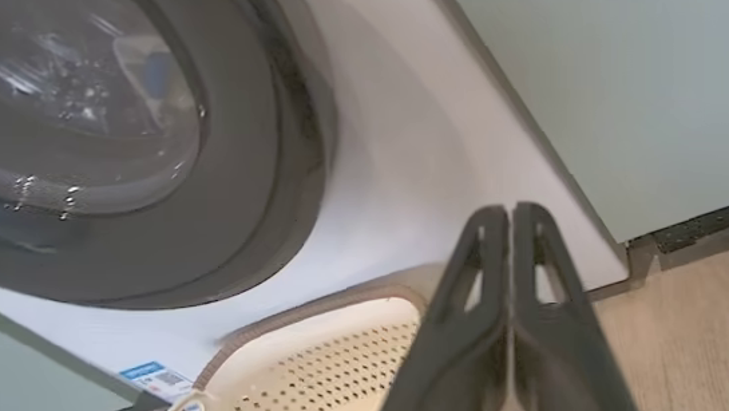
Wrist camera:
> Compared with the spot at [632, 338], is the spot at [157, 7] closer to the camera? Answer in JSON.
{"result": true}
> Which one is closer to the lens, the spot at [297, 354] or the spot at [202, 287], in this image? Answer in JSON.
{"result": "spot at [202, 287]"}
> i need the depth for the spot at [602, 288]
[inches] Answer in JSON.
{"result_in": 25}
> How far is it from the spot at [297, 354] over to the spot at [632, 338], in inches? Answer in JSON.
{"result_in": 14}
